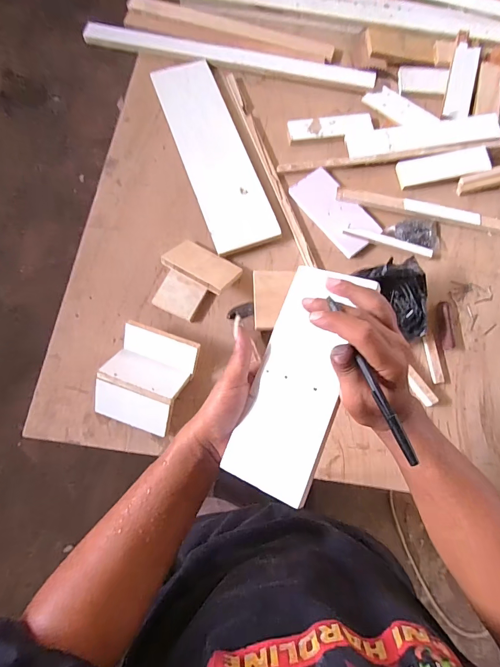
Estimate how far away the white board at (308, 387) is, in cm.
35.8
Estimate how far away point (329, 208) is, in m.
0.833
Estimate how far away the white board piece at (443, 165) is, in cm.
88.0
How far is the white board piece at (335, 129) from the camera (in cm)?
90.5
